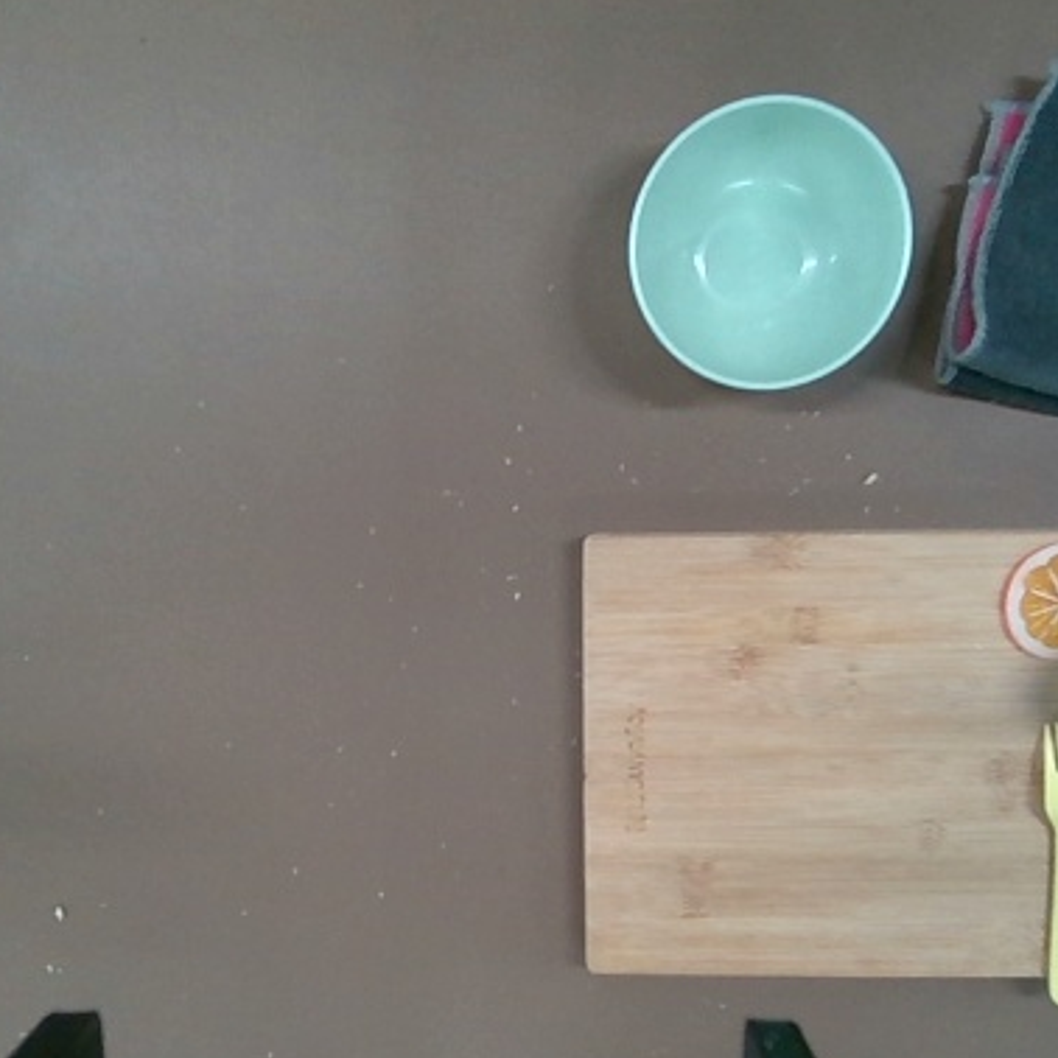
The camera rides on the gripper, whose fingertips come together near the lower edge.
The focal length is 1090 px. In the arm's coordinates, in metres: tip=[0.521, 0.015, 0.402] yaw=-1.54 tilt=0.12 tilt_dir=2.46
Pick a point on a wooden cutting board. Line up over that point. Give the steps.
Wooden cutting board: pixel (818, 715)
Going straight down, the gripper lands at: (538, 605)
Error right in the image ≈ 0.141 m
Error up in the image ≈ -0.053 m
Image right, in the arm's axes = (cos(yaw), sin(yaw)) = (cos(-1.54), sin(-1.54)) = (0.031, -1.000)
Image up, in the arm's axes = (-sin(yaw), cos(yaw)) = (1.000, 0.031)
Move = error right * image right + error up * image up = 0.141 * (0.031, -1.000) + (-0.053) * (1.000, 0.031) = (-0.049, -0.143) m
Goal = tip + move = (0.521, 0.015) + (-0.049, -0.143) = (0.472, -0.128) m
Distance to move = sqrt((-0.049)^2 + (-0.143)^2) = 0.151 m
Already lined up (within 0.02 m)? 0.151 >= 0.02, so no
